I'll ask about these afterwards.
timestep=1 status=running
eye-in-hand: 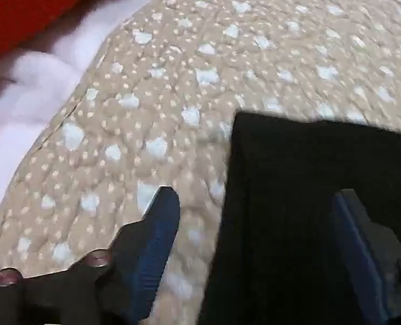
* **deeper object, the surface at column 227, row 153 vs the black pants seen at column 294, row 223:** the surface at column 227, row 153
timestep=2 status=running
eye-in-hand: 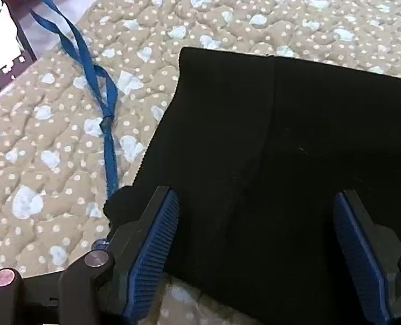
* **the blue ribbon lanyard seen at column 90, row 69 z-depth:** 19.7 cm
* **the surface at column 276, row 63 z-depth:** 16.9 cm
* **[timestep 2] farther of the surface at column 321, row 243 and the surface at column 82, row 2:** the surface at column 82, row 2
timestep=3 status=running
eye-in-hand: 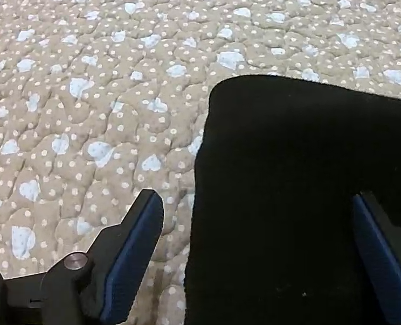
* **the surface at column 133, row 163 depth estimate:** 16.6 cm
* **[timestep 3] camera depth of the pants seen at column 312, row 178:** 12.8 cm
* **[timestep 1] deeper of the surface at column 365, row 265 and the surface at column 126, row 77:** the surface at column 126, row 77
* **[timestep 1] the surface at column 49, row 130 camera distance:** 18.1 cm
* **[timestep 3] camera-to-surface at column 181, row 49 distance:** 20.7 cm
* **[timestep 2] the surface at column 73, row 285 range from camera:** 7.4 cm
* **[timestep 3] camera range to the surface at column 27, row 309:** 7.2 cm
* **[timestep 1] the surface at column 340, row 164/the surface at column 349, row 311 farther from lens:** the surface at column 340, row 164
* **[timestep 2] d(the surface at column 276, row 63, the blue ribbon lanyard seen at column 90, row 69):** 11.5 cm
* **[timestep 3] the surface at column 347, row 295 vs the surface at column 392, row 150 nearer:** the surface at column 347, row 295
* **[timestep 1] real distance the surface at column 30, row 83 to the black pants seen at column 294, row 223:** 19.0 cm
